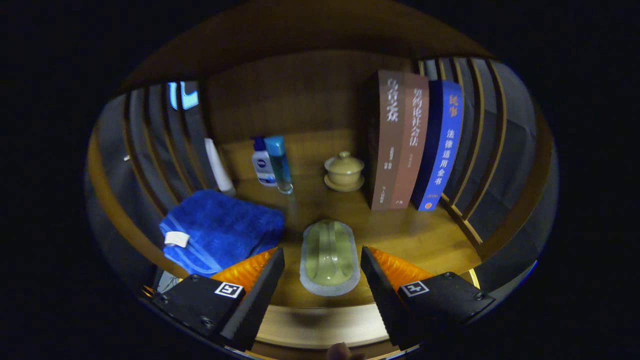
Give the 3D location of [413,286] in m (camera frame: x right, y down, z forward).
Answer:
(0.048, 0.062, 0.063)

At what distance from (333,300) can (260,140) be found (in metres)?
0.35

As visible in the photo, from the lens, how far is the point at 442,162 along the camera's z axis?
209 millimetres

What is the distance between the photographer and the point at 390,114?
0.611 feet

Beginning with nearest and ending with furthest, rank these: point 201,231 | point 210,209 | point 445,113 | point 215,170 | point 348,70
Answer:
point 445,113 → point 201,231 → point 210,209 → point 348,70 → point 215,170

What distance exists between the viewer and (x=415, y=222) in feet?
0.84

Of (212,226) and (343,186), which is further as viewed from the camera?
(343,186)

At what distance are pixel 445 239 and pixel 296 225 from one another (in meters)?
0.27

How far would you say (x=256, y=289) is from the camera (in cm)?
7.1

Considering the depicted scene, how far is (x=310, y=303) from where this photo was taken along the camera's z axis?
15.3 cm

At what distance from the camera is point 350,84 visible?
0.29 metres

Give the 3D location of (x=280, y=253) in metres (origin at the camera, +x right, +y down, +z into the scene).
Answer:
(-0.039, 0.069, 0.133)

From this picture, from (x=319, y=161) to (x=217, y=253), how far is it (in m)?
0.33

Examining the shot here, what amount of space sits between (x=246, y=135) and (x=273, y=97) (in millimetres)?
127

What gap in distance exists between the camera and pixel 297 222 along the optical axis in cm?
28.5

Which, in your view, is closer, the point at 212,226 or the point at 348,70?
the point at 212,226

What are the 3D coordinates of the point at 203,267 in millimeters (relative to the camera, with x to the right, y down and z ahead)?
(-163, 125, 149)

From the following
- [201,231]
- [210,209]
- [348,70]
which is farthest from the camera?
[348,70]

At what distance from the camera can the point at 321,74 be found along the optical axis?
27.2 cm

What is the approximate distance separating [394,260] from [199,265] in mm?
238

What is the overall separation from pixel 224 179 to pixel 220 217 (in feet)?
0.55

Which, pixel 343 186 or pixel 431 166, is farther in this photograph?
pixel 343 186

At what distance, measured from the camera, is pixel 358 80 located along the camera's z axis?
0.921 feet
